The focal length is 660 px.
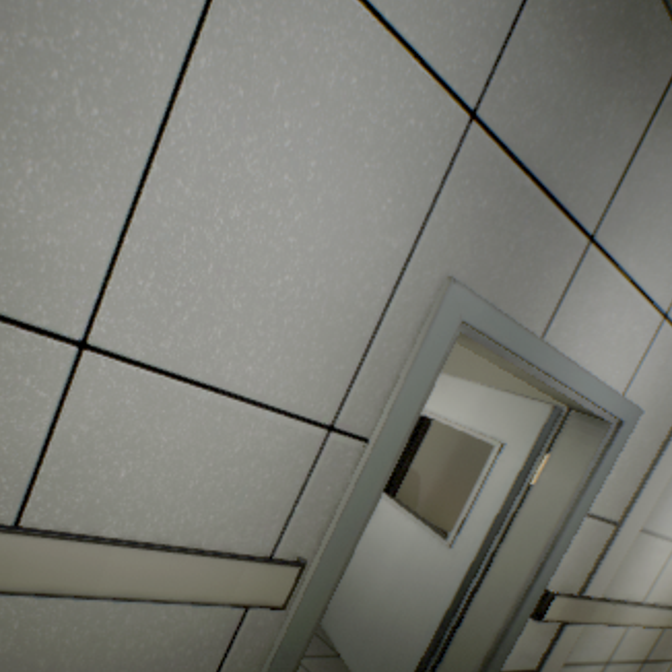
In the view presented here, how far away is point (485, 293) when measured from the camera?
2.50 m

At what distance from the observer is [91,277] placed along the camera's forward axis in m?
1.46

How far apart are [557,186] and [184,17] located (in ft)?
5.07

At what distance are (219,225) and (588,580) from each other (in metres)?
3.37

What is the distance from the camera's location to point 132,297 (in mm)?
1541

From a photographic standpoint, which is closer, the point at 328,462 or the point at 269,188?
the point at 269,188

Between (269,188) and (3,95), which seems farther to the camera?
(269,188)

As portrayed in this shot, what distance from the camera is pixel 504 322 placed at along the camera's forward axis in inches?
101

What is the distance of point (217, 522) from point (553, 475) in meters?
2.22

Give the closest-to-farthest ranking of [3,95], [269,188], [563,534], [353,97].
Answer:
1. [3,95]
2. [269,188]
3. [353,97]
4. [563,534]

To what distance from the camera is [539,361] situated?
281cm

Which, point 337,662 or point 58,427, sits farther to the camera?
point 337,662

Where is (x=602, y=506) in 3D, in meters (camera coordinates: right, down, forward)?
(1.41, 0.95, 3.81)

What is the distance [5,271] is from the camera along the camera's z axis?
51.9 inches

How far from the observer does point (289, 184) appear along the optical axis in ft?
5.86

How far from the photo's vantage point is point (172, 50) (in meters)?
1.48

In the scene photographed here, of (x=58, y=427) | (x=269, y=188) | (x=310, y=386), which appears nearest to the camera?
(x=58, y=427)

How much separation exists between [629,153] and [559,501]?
1.63 meters

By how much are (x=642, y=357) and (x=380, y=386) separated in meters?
1.80

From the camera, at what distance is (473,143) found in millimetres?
2233

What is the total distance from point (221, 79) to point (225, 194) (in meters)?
0.24

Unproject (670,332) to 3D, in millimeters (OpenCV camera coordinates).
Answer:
(1577, 33, 3637)

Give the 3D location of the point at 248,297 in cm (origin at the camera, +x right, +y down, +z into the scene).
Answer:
(-24, -9, 178)
